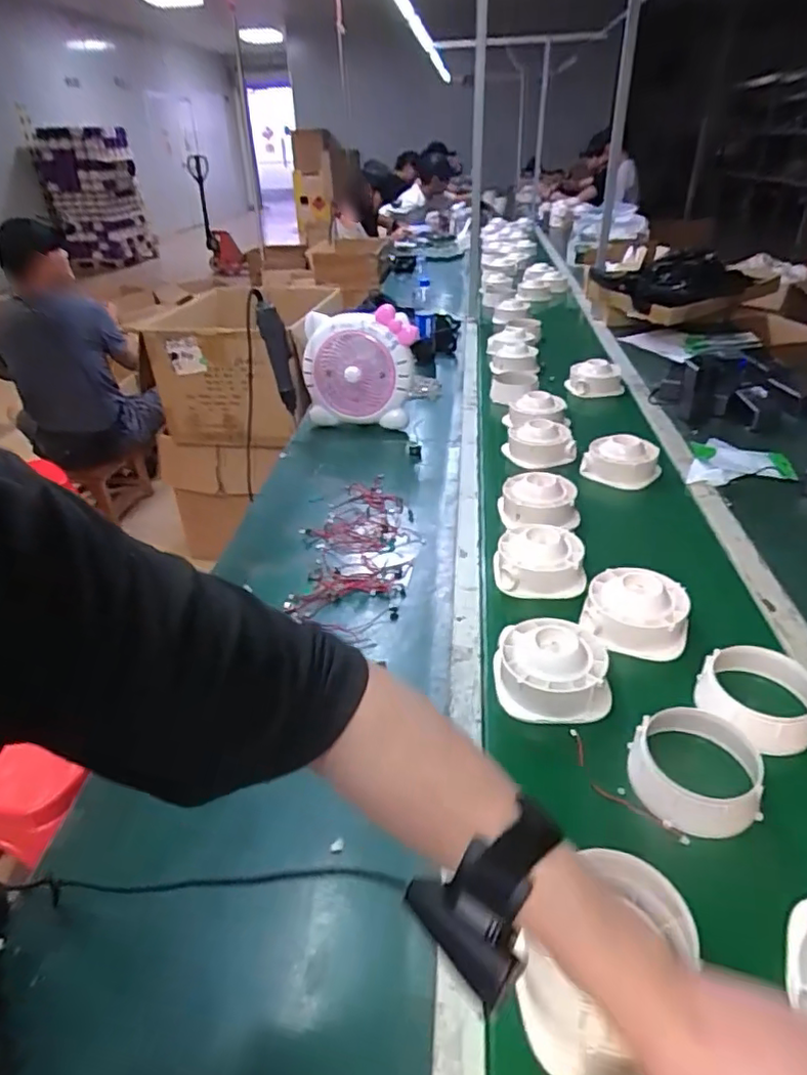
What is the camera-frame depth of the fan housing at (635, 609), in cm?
84.4
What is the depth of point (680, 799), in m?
0.622
